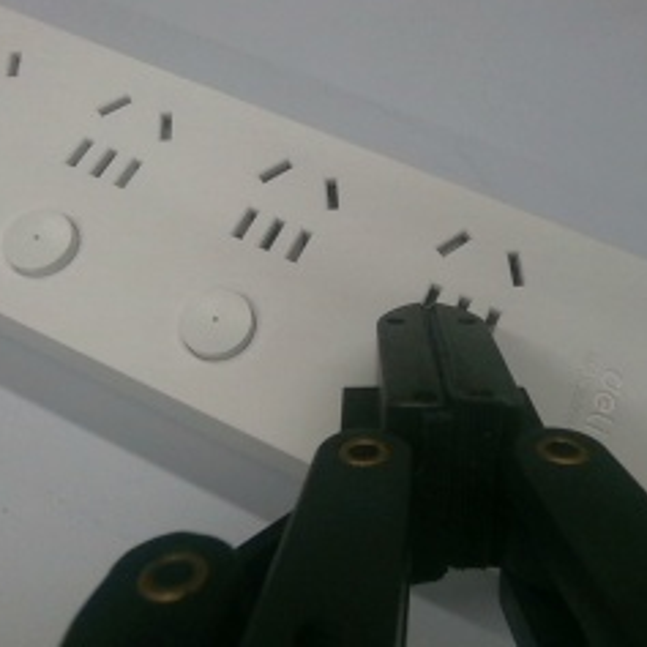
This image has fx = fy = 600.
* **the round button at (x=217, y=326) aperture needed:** 0.6 inches
